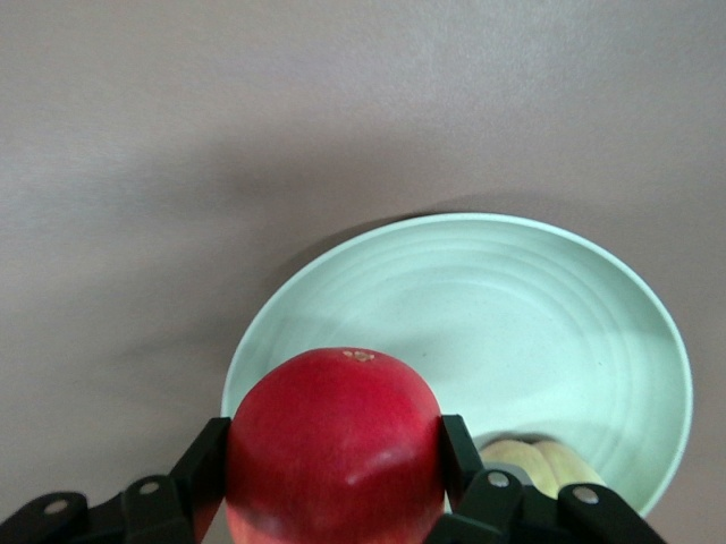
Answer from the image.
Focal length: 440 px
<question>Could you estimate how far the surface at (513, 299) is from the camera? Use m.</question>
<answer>0.208</answer>
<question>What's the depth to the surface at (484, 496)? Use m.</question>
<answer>0.104</answer>
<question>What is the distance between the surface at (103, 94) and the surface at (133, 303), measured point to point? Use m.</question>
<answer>0.097</answer>
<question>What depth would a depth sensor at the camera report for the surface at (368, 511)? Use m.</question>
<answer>0.110</answer>
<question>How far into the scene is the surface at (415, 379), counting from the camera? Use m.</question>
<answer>0.145</answer>
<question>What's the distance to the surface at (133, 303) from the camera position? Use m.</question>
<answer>0.218</answer>
